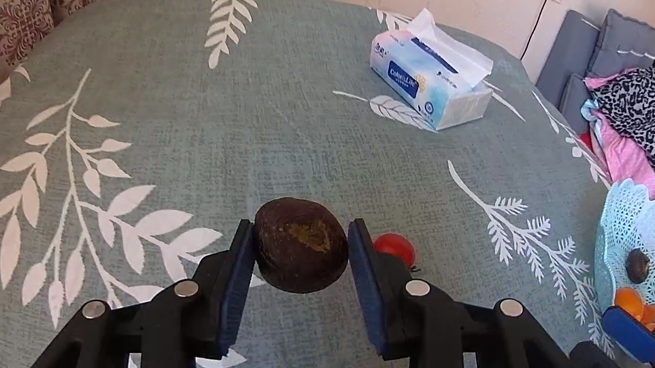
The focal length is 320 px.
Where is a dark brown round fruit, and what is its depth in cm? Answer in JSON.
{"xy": [300, 245], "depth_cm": 11.1}
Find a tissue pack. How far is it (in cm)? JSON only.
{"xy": [431, 77], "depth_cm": 29.4}
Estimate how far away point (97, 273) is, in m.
0.154
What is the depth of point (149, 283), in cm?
15.9
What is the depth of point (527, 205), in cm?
24.9
